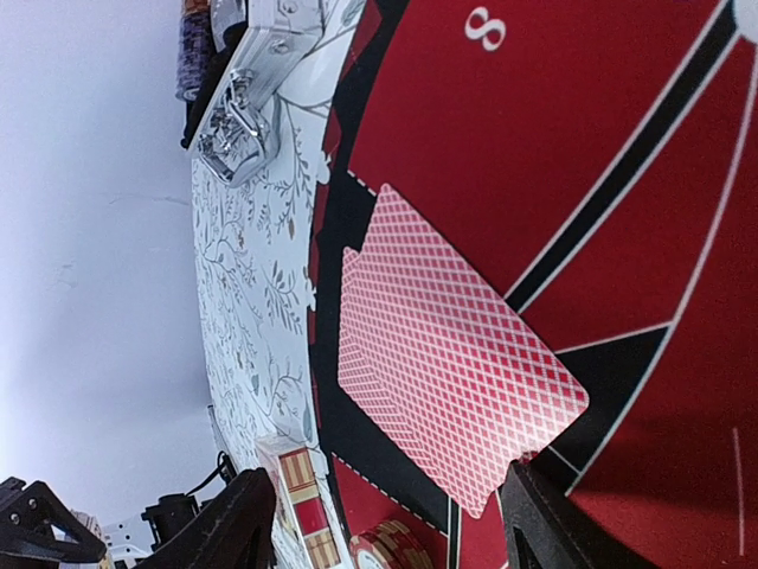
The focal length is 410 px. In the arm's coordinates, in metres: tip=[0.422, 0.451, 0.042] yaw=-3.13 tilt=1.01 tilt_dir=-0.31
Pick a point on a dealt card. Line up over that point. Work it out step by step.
Dealt card: at (455, 379)
Where the gripper would land: (468, 452)
Gap right in the picture ≈ -0.006 m
Gap up in the picture ≈ 0.021 m
Picture right, in the arm's axes = (cos(yaw), sin(yaw)) = (cos(-3.13), sin(-3.13)) = (-1.000, -0.012)
Picture up, in the arm's axes = (-sin(yaw), cos(yaw)) = (0.012, -1.000)
Move = gap right * picture right + gap up * picture up = -0.006 * (-1.000, -0.012) + 0.021 * (0.012, -1.000) = (0.006, -0.021) m
Target = tip + move = (0.422, 0.451) + (0.006, -0.021) = (0.428, 0.430) m
Distance to move = sqrt(0.006^2 + (-0.021)^2) = 0.022 m
Lined up already (within 0.02 m)? 0.022 >= 0.02, so no
